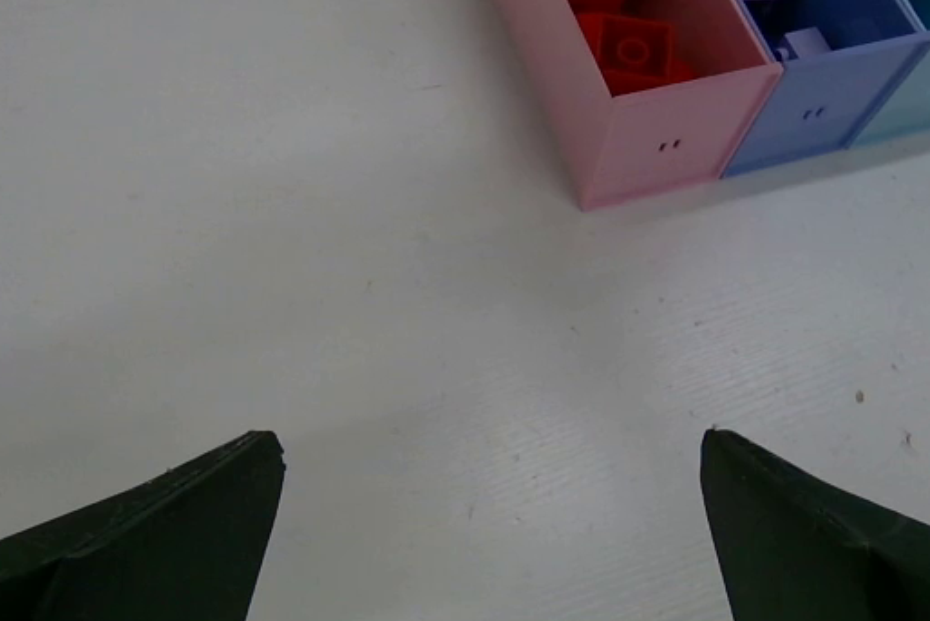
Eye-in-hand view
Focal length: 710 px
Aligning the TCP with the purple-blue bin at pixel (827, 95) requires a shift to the right.
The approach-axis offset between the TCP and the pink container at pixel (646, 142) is 18 cm.
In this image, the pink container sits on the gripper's right.
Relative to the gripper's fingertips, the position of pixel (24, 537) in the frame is lower.
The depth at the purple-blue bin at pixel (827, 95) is 31 cm.
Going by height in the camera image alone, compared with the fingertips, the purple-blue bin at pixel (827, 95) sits higher.
